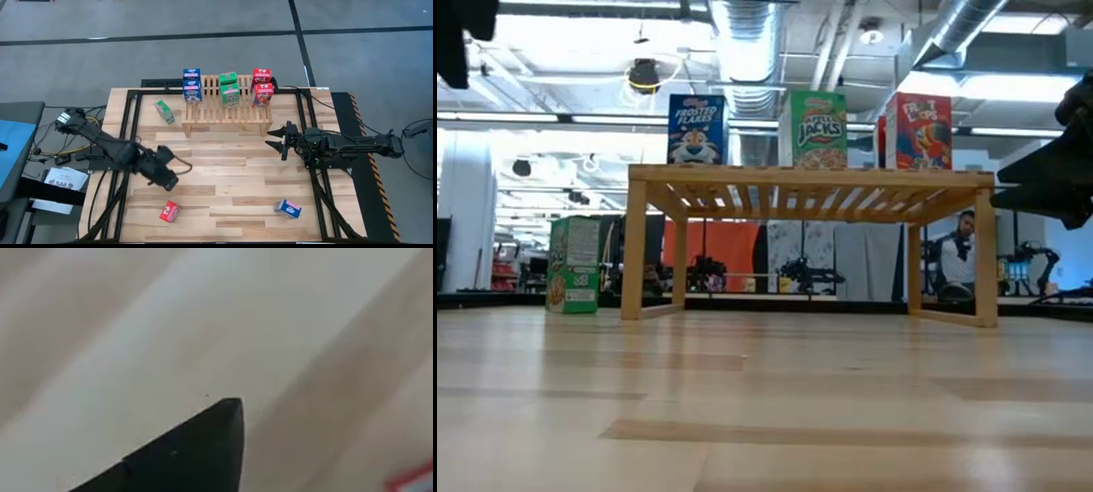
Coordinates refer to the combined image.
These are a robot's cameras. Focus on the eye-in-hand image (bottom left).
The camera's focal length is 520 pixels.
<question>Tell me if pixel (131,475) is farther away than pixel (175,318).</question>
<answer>Nope</answer>
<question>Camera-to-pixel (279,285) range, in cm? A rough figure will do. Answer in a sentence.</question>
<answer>The range from the camera to pixel (279,285) is 28 cm.</answer>
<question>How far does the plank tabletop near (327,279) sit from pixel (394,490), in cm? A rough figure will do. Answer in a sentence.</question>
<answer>The distance separating pixel (394,490) and the plank tabletop near (327,279) is roughly 13 cm.</answer>
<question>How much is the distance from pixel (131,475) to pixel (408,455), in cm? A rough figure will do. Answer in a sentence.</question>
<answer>Pixel (131,475) and pixel (408,455) sit about 26 cm from each other.</answer>
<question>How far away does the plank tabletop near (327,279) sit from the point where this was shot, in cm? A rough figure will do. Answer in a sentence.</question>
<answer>The plank tabletop near (327,279) lies at roughly 28 cm from the camera.</answer>
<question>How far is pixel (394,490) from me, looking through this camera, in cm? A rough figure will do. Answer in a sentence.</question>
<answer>Pixel (394,490) is at a depth of 29 cm.</answer>
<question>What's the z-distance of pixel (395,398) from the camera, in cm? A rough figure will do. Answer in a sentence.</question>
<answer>Pixel (395,398) has a depth from the camera of 30 cm.</answer>
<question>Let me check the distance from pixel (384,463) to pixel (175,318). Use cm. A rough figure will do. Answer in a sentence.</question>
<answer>Pixel (384,463) and pixel (175,318) sit about 15 cm from each other.</answer>
